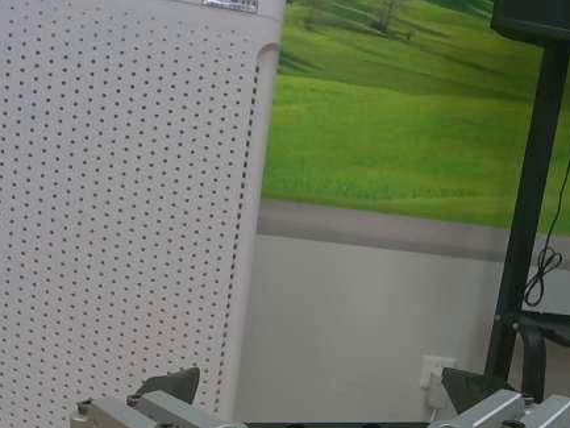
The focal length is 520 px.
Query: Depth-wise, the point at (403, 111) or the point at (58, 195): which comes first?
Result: point at (58, 195)
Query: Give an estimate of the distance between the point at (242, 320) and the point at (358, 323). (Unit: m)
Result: 0.60
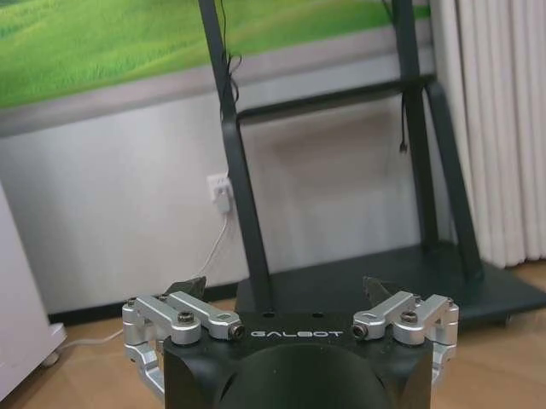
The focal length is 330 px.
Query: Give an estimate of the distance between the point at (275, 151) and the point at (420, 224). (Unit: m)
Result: 0.51
